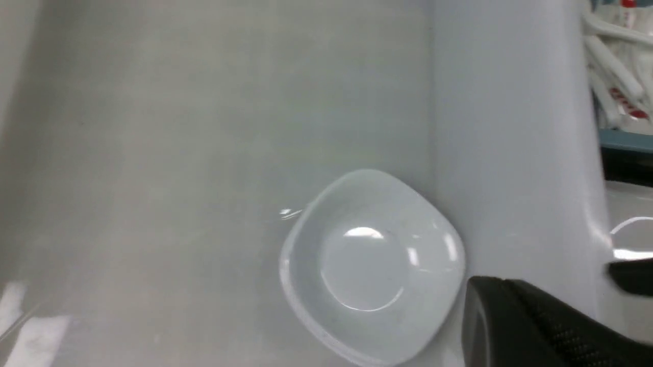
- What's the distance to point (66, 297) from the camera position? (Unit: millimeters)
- 304 mm.
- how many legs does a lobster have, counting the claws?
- A lobster has ten legs, counting its claws.
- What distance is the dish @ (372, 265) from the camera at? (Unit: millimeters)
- 355 mm.
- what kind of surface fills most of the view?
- a flat, light grey surface
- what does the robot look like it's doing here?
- picking up or placing a white bowl
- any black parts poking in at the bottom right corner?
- Yes, there are dark parts in the bottom right.
